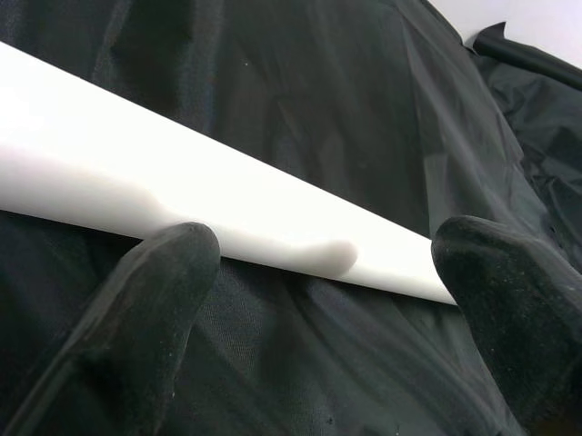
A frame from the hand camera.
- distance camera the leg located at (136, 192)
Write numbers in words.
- ten centimetres
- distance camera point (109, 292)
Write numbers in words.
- six centimetres
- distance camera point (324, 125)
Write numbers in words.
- twenty-three centimetres
